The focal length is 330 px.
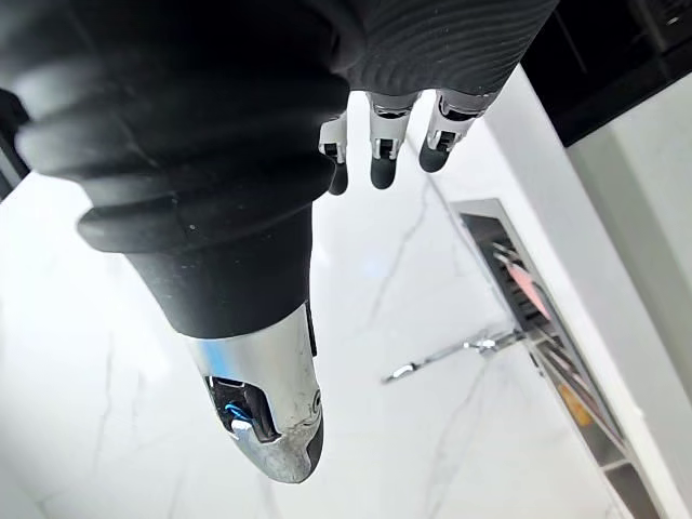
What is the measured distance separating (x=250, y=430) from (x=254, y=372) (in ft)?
0.05

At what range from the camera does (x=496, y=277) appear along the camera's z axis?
0.65 metres

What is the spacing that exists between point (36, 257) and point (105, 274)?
0.696 ft

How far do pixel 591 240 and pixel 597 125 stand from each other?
0.368ft

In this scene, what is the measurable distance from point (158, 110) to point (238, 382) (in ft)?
0.18

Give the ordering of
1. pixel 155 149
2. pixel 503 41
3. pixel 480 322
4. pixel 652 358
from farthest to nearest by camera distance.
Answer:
1. pixel 480 322
2. pixel 652 358
3. pixel 503 41
4. pixel 155 149

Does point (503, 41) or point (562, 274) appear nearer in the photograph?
point (503, 41)

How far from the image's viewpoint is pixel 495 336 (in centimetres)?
69.1

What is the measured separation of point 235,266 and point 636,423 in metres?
0.40

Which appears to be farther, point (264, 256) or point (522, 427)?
point (522, 427)

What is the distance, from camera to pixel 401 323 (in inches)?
33.39

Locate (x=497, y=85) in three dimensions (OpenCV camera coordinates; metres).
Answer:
(0.053, -0.061, 0.107)

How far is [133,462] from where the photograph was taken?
965mm

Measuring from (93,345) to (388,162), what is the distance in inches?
42.11

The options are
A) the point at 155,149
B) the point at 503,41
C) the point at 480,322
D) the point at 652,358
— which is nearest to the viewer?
the point at 155,149

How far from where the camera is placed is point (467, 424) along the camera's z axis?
85.7 centimetres

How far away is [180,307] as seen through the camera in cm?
6.3

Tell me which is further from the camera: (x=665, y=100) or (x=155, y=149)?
(x=665, y=100)

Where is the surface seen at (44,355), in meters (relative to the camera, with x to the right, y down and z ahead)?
(-0.851, 0.243, 0.941)

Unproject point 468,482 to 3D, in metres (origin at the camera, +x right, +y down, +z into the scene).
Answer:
(0.353, 0.570, 0.880)

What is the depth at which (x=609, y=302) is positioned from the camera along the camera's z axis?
0.883ft

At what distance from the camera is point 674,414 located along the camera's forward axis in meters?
0.27

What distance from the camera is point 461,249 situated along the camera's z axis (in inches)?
31.62
